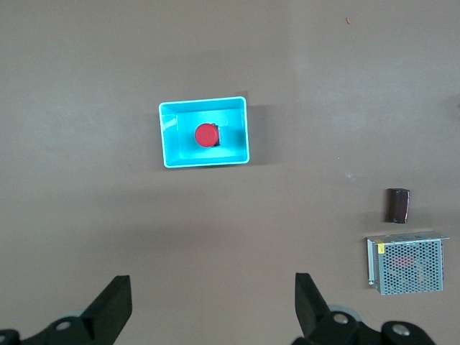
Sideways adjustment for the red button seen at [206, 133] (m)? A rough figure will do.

Should be 0.03 metres to the left.

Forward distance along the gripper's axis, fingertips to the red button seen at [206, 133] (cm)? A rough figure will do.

Estimated 30 centimetres.

